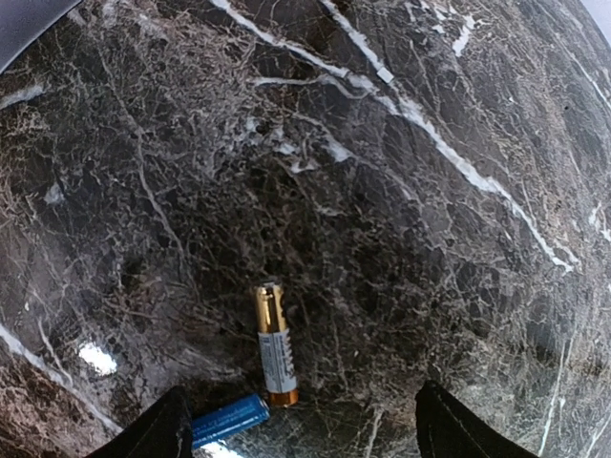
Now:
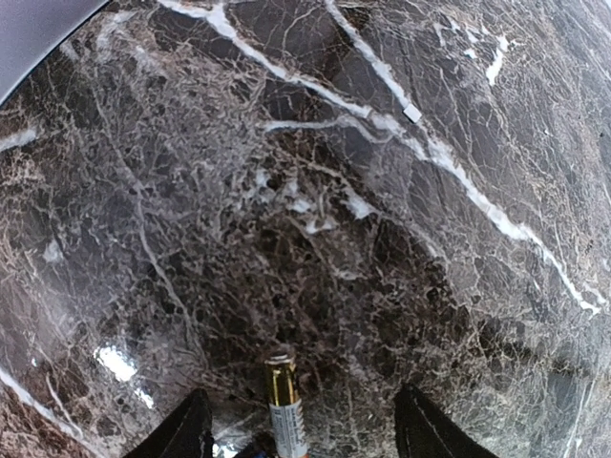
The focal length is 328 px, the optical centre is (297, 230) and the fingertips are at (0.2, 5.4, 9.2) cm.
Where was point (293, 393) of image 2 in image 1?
[281, 320]
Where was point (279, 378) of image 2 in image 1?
[268, 303]
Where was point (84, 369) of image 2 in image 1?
[77, 309]
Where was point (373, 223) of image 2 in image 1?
[351, 166]
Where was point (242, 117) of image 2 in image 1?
[234, 74]
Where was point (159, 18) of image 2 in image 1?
out of view
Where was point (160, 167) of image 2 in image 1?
[160, 115]
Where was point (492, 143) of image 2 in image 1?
[458, 105]
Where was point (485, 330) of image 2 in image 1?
[461, 273]
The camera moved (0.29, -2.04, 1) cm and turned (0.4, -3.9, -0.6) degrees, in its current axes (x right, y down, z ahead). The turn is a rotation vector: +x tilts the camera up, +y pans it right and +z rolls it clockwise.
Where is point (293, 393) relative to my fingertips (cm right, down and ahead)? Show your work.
In image 1: (281, 320)
Lens distortion: too large to triangulate
Estimated depth ≈ 9.1 cm
Right of the camera ≈ -0.1 cm
Down from the camera ≈ 4.9 cm
Offset = (right, down, depth) - fingertips = (-0.1, 4.9, 9.1) - (0.2, 5.4, 9.2) = (-0.3, -0.5, -0.1) cm
Between the fingers? yes
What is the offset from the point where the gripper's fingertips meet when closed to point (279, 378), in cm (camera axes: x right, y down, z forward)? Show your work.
In image 1: (268, 303)
Lens distortion: too large to triangulate
Estimated depth ≈ 9.0 cm
Right of the camera ≈ -0.5 cm
Down from the camera ≈ 4.4 cm
Offset = (right, down, depth) - fingertips = (-0.5, 4.4, 9.0) - (0.2, 5.4, 9.2) = (-0.7, -1.0, -0.2) cm
Between the fingers? maybe
